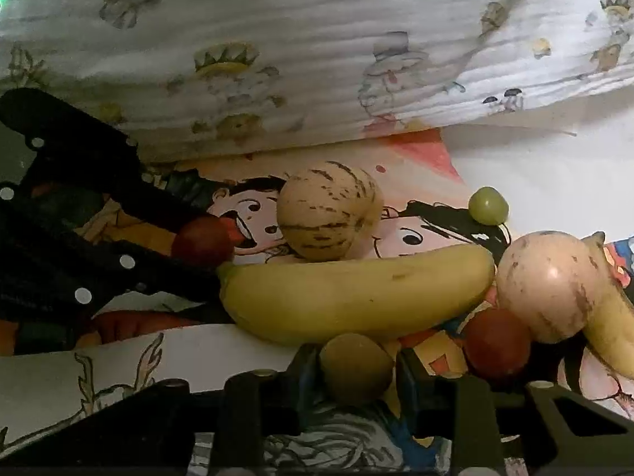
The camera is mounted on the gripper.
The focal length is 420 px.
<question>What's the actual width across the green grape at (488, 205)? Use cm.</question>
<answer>2.8cm</answer>
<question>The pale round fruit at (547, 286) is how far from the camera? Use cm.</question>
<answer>16.5cm</answer>
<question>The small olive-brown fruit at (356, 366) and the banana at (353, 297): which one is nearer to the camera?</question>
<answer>the small olive-brown fruit</answer>
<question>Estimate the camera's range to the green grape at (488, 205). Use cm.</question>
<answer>25.9cm</answer>
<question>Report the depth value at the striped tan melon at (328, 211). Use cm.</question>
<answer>19.1cm</answer>
